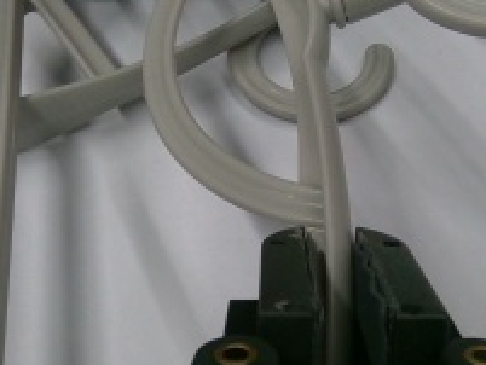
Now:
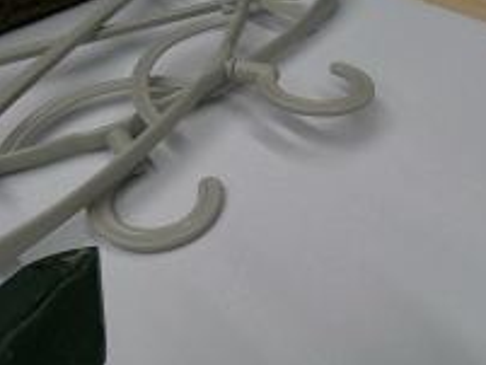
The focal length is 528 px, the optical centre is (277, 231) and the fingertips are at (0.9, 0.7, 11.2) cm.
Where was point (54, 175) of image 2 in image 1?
[195, 3]
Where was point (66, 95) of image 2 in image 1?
out of view
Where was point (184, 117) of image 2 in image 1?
out of view
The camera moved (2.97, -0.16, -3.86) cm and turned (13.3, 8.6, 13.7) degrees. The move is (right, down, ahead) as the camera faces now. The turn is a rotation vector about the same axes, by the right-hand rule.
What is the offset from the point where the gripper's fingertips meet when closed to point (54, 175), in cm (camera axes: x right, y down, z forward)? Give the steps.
Same point in image 1: (195, 3)
Lens distortion: small
With the camera's turn undone = (195, 3) rotated by (-13.3, -8.6, -13.7) degrees = (83, 164)
Disparity in x = 83 - 54 = 29 px
Pixels from centre = 83 - 277 = -194 px
Depth = (focal length * move right - pixels from centre * move ahead) / disparity = (528 * 2.97 - (-194) * (-3.86)) / 29 = (1568.16 - 748.84) / 29 = 819.32 / 29 = 28.3 cm
Right of the camera = (x - centre x) * depth / focal length = (54 - 277) * 28.3 / 528 = -12.0 cm
Down from the camera = (y - centre y) * depth / focal length = (175 - 231) * 28.3 / 528 = -3.0 cm
From the fingertips = (right, down, depth) - fingertips = (-12.0, -3.0, 28.3) - (0.9, 0.7, 11.2) = (-12.9, -3.7, 17.1) cm
If I closed now, would that point be between the fingertips? no
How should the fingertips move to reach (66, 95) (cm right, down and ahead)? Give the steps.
Same point in image 1: out of view, so can't triangulate
Depth by eye ≈ 31.4 cm
Right of the camera = (x - centre x) * depth / focal length = (66 - 277) * 31.4 / 528 = -12.5 cm
Down from the camera = (y - centre y) * depth / focal length = (95 - 231) * 31.4 / 528 = -8.1 cm
From the fingertips = (right, down, depth) - fingertips = (-12.5, -8.1, 31.4) - (0.9, 0.7, 11.2) = (-13.4, -8.8, 20.2) cm
If I closed now, would that point be between the fingertips? no
